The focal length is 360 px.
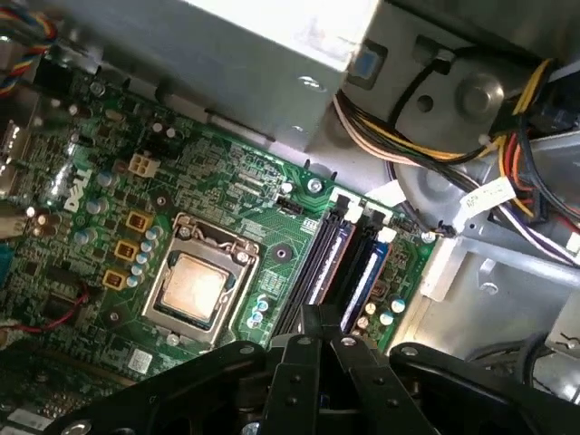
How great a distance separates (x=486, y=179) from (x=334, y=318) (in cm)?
13.2

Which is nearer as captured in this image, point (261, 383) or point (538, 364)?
point (261, 383)

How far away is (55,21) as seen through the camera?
5.25 inches

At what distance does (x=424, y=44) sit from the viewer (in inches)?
8.08

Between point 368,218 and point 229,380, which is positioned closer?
point 229,380

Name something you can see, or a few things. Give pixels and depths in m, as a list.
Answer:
- square silver processor socket [196,290]: 0.205 m
- green motherboard [272,227]: 0.207 m
- similar blue stick [368,272]: 0.186 m
- long thin dark-blue circuit-board stick [328,263]: 0.205 m

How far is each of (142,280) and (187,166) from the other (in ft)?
0.233

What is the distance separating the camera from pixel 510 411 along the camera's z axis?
0.270ft

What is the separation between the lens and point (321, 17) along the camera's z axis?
0.195ft

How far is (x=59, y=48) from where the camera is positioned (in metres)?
0.184

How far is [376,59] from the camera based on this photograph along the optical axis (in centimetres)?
20.6

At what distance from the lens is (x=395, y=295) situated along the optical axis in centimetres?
20.8

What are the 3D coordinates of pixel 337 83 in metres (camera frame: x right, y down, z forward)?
(0.009, -0.026, 0.069)

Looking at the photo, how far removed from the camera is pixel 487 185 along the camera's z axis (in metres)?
0.179

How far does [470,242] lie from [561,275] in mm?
68

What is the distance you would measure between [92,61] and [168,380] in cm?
18.6

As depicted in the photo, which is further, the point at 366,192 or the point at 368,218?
the point at 366,192

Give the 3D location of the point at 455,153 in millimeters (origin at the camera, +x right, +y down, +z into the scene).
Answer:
(98, -40, 212)
